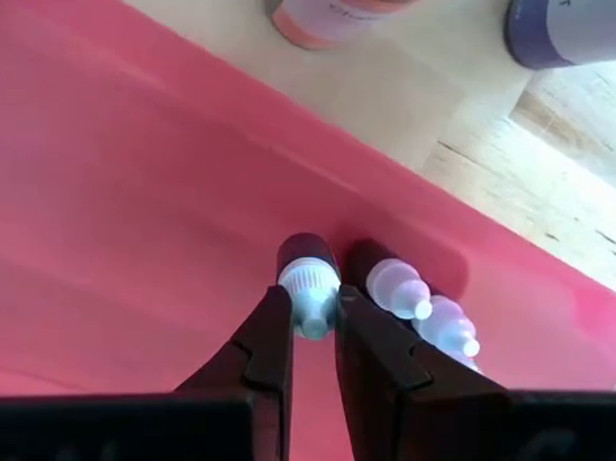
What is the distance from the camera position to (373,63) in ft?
0.523

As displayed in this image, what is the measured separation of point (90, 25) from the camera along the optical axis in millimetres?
132

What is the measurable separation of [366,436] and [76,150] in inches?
5.04

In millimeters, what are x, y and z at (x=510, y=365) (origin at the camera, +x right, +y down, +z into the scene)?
(98, 65, 213)

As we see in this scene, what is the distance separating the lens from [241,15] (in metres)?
0.143

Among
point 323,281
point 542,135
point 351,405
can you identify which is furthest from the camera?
point 542,135

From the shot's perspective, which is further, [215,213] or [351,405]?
[215,213]

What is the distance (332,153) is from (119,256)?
0.293 ft

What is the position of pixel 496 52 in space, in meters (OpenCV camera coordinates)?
(0.073, -0.069, 0.170)

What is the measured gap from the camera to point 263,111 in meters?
0.153

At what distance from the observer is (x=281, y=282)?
0.115m

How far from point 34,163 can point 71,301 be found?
0.171ft

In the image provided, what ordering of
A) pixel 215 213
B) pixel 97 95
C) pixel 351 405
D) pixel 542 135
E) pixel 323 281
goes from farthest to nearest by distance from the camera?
pixel 542 135
pixel 215 213
pixel 97 95
pixel 323 281
pixel 351 405

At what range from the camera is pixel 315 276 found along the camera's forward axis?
0.111m

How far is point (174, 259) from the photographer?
0.159m

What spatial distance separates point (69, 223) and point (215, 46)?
8.1 centimetres

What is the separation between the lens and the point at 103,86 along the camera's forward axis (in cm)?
13.8

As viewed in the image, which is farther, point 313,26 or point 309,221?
point 309,221

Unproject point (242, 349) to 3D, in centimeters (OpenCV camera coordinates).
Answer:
(-1.1, 2.0, 7.1)

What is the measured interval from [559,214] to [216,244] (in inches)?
5.98

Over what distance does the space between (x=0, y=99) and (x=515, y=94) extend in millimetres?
190

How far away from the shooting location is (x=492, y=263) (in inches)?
7.67

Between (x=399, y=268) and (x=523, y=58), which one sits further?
(x=523, y=58)
